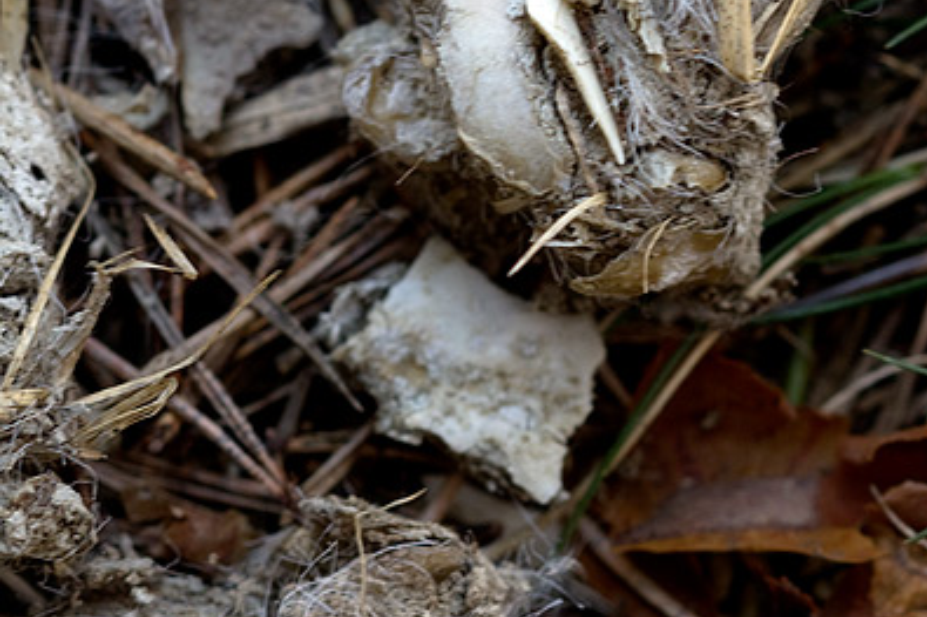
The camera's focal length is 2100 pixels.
Input: Check whether the width of the fallen leaf seen at (740, 475) is under 4 cm.
Output: yes
Input: Along the viewing direction, how far away is the fallen leaf seen at (740, 475)?
Output: Close to 16.8 cm.
